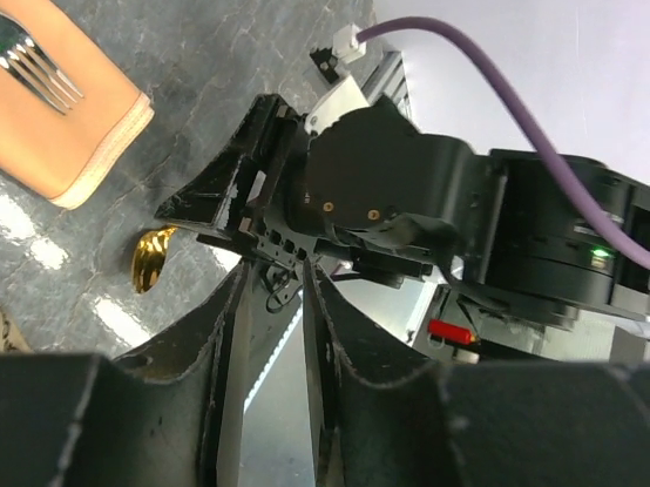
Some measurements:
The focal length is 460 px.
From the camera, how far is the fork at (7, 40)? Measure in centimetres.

23.8 centimetres

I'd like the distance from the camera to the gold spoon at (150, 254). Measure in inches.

13.6 inches

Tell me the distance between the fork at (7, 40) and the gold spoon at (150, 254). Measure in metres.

0.167 metres

